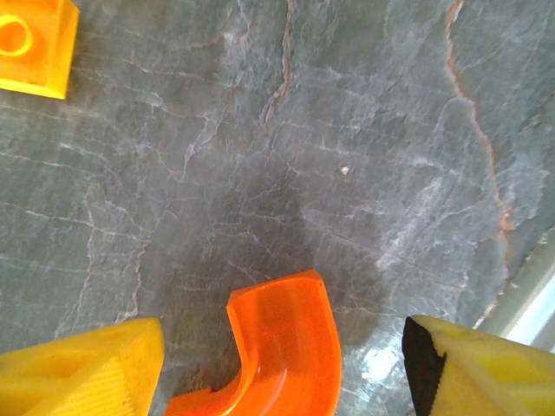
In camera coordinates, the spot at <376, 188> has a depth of 12 cm.
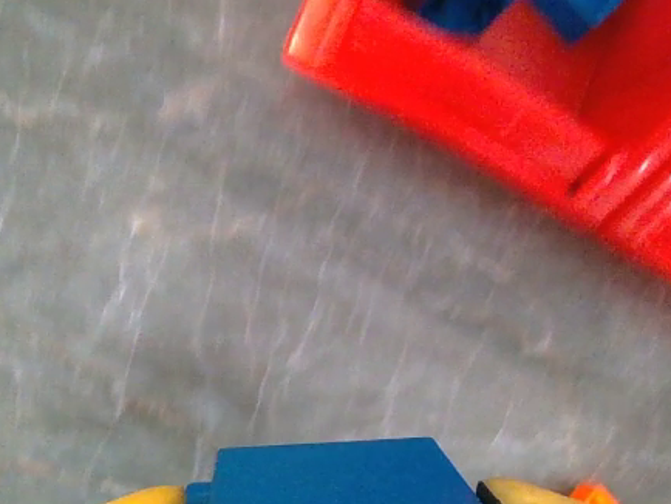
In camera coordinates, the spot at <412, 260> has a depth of 22 cm.
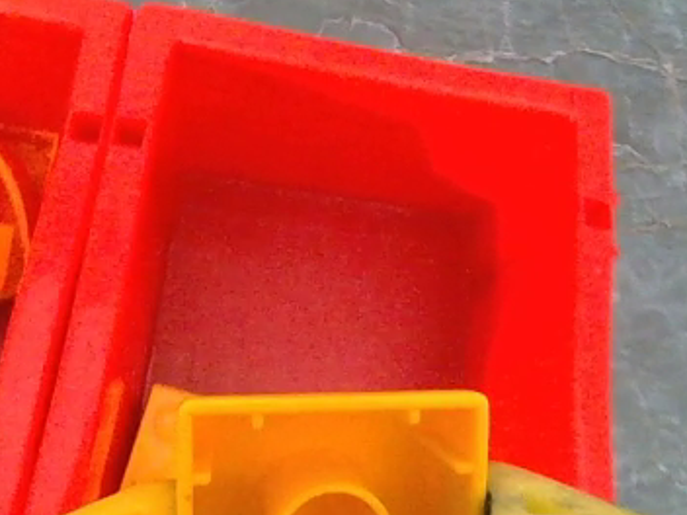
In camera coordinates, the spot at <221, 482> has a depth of 8 cm.
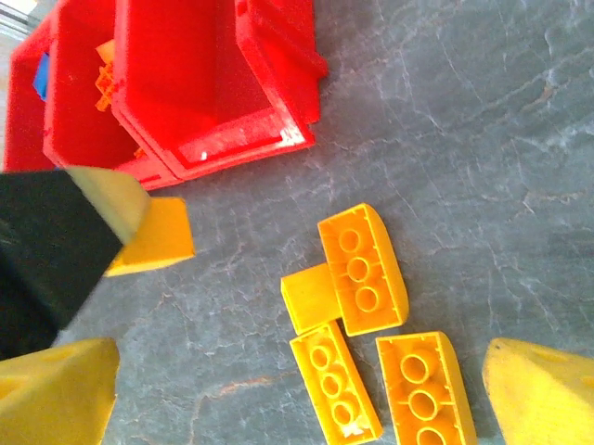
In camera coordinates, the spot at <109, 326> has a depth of 38 cm.
